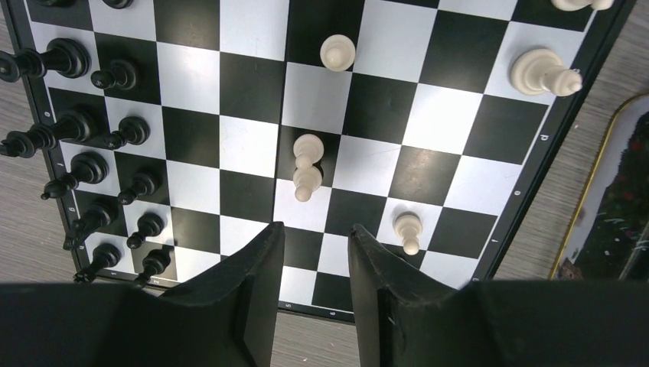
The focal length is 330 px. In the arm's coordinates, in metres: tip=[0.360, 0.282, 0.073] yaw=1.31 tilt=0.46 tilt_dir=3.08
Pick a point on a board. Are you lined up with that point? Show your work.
Board: at (442, 141)
Where the gripper would land: (322, 188)
Gap right in the picture: about 0.062 m
Gap up in the picture: about 0.030 m
Picture right, in the arm's axes = (cos(yaw), sin(yaw)) = (cos(1.31), sin(1.31)) = (0.258, 0.966)
Picture up, in the arm's axes = (-sin(yaw), cos(yaw)) = (-0.966, 0.258)
Move = gap right * picture right + gap up * picture up = 0.062 * (0.258, 0.966) + 0.030 * (-0.966, 0.258) = (-0.013, 0.068) m
Goal = tip + move = (0.360, 0.282) + (-0.013, 0.068) = (0.347, 0.350) m
Length of the move = sqrt((-0.013)^2 + 0.068^2) = 0.069 m
Lined up (within 0.02 m)? 0.069 >= 0.02, so no
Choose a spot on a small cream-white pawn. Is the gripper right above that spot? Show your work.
Small cream-white pawn: at (542, 76)
Where the gripper would land: (322, 188)
Gap right in the picture: about 0.093 m
Gap up in the picture: about 0.064 m
Picture right, in the arm's axes = (cos(yaw), sin(yaw)) = (cos(1.31), sin(1.31)) = (0.258, 0.966)
Picture up, in the arm's axes = (-sin(yaw), cos(yaw)) = (-0.966, 0.258)
Move = gap right * picture right + gap up * picture up = 0.093 * (0.258, 0.966) + 0.064 * (-0.966, 0.258) = (-0.038, 0.106) m
Goal = tip + move = (0.360, 0.282) + (-0.038, 0.106) = (0.322, 0.388) m
Length of the move = sqrt((-0.038)^2 + 0.106^2) = 0.113 m
Lined up (within 0.02 m)? 0.113 >= 0.02, so no
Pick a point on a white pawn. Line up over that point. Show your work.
White pawn: at (337, 50)
Where the gripper would land: (322, 188)
Gap right in the picture: about 0.008 m
Gap up in the picture: about 0.074 m
Picture right, in the arm's axes = (cos(yaw), sin(yaw)) = (cos(1.31), sin(1.31)) = (0.258, 0.966)
Picture up, in the arm's axes = (-sin(yaw), cos(yaw)) = (-0.966, 0.258)
Move = gap right * picture right + gap up * picture up = 0.008 * (0.258, 0.966) + 0.074 * (-0.966, 0.258) = (-0.069, 0.027) m
Goal = tip + move = (0.360, 0.282) + (-0.069, 0.027) = (0.291, 0.309) m
Length of the move = sqrt((-0.069)^2 + 0.027^2) = 0.074 m
Already lined up (within 0.02 m)? 0.074 >= 0.02, so no
